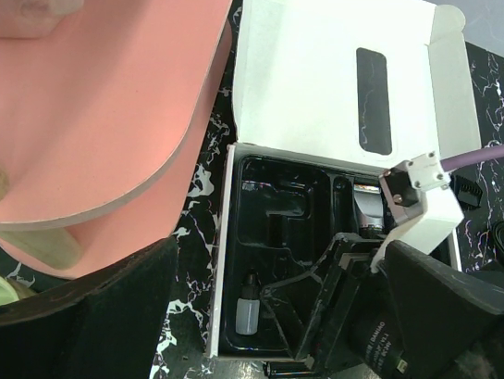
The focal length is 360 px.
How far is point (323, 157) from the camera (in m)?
0.403
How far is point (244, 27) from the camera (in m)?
0.378
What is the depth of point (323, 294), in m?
0.242
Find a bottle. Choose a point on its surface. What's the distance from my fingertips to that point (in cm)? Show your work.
Where the fingertips would meet: pixel (280, 247), depth ≈ 14.9 cm
Bottle: pixel (248, 304), depth ≈ 33.2 cm
Forward = object depth - fingertip depth = 33.2 - 14.9 = 18.3 cm
Right of the fingertips ≈ -3.2 cm
Down from the fingertips ≈ 7.6 cm
Straight-line distance = sqrt(forward^2 + right^2 + down^2) = sqrt(18.3^2 + (-3.2)^2 + 7.6^2) = 20.1 cm
